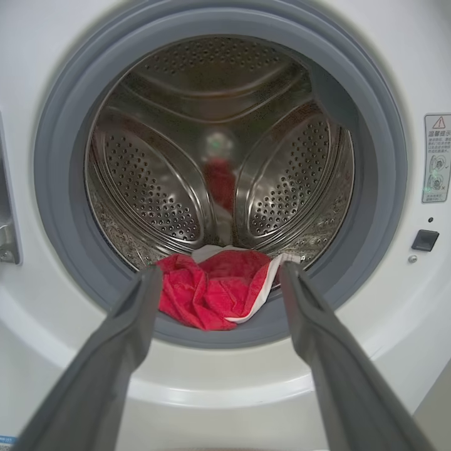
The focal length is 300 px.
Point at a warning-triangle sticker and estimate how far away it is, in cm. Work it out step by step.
Location: (438, 156)
Edge pixels: (436, 202), (440, 114)
Size in pixels = √((440 − 436)² + (202 − 114)²) = 88 px
Physical size ≈ 8.1 cm
Depth = focal length × physical size ÷ size in pixels = 300 × 8.1 ÷ 88 = 27.6 cm
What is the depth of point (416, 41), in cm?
22.7
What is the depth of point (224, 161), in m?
0.62
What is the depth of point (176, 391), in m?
0.38
